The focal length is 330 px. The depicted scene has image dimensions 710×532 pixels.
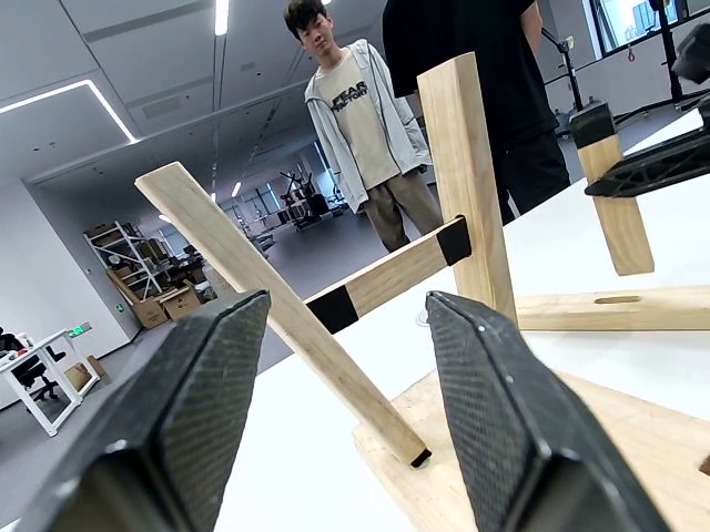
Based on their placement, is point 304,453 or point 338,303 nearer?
point 338,303

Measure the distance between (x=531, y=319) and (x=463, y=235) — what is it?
16.1 cm

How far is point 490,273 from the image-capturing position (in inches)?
8.95

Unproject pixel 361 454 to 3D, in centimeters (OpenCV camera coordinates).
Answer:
(0.5, 13.3, 26.0)

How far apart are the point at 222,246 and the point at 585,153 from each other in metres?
0.264

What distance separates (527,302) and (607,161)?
155 mm

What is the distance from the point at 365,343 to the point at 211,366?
384mm

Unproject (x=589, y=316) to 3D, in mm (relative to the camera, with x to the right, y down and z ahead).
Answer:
(205, 29, 293)

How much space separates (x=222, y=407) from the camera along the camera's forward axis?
0.233 feet

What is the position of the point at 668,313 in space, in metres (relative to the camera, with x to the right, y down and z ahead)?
(0.238, 0.022, 0.255)

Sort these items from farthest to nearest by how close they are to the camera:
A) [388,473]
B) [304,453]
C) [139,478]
[304,453] → [388,473] → [139,478]

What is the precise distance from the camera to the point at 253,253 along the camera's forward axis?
162 mm

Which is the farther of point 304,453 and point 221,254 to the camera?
point 304,453

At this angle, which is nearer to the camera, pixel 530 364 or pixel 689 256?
pixel 530 364

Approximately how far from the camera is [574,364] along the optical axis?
270 mm

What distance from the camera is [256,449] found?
33.7 centimetres

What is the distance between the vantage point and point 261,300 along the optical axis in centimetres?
9.6

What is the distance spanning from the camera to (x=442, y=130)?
0.724 ft

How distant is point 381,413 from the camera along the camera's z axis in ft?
0.646

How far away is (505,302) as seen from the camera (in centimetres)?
23.3

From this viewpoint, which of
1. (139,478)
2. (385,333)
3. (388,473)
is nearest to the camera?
(139,478)

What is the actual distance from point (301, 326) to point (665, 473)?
18.5 cm

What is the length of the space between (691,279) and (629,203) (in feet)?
0.404
